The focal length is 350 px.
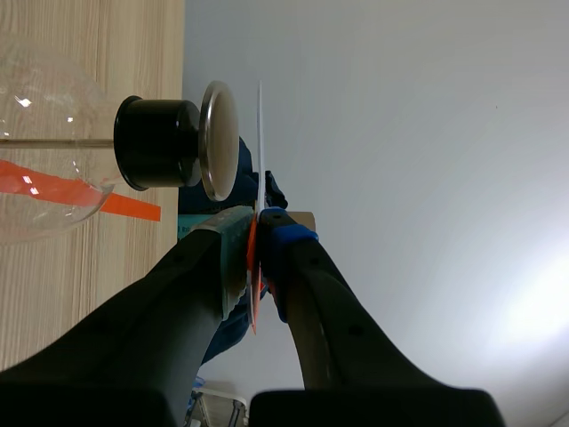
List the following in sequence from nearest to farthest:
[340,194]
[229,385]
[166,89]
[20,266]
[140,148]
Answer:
1. [140,148]
2. [20,266]
3. [166,89]
4. [340,194]
5. [229,385]

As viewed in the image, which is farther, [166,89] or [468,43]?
[468,43]

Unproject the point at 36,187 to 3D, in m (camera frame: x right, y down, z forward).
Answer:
(-0.096, -0.009, 0.130)

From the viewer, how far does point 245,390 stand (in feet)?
6.273

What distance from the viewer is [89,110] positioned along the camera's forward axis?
5.35 inches

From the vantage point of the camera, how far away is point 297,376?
180.4cm

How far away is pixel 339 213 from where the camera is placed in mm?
1156

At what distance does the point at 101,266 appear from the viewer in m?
0.316

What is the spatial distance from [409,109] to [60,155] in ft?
3.193

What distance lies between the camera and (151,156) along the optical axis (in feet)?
0.431

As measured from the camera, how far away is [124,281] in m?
0.354

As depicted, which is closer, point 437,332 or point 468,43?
point 468,43

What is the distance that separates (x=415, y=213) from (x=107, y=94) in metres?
1.012

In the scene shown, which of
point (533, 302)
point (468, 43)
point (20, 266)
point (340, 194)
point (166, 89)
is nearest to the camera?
point (20, 266)

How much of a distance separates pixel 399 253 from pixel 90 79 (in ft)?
3.724

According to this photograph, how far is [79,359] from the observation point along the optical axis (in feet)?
0.182

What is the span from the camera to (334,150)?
103.9 centimetres

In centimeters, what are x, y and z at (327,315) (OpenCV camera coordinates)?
(0.8, 2.1, 7.0)

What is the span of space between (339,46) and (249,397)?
5.932 feet

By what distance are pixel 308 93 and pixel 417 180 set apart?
431 mm

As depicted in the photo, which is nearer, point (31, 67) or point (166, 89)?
point (31, 67)

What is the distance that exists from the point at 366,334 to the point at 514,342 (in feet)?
6.177

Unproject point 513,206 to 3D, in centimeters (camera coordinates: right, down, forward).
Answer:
(72.2, -1.5, 111.0)
